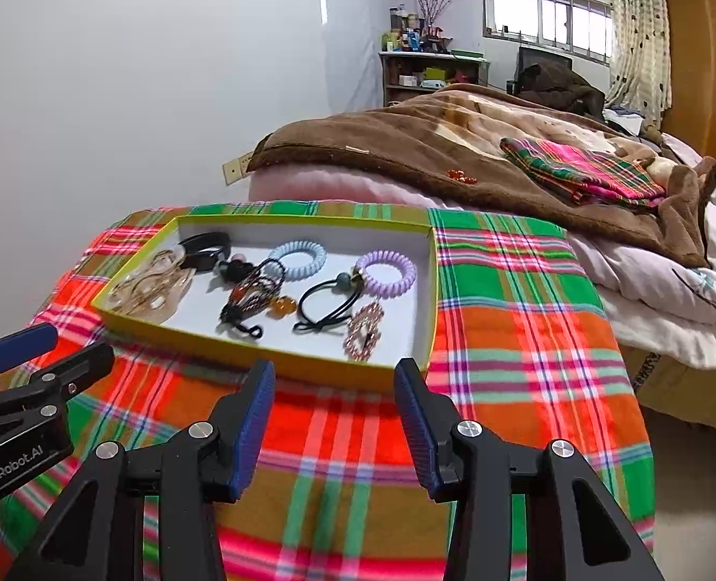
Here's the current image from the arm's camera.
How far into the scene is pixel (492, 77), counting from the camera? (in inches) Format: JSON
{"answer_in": 75.0}

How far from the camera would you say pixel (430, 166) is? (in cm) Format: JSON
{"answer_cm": 52.6}

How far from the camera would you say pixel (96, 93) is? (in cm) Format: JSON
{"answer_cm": 57.0}

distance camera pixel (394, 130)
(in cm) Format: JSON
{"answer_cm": 57.5}

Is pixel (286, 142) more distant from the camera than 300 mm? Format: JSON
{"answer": true}

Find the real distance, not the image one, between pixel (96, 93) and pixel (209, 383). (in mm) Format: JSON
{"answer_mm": 966}

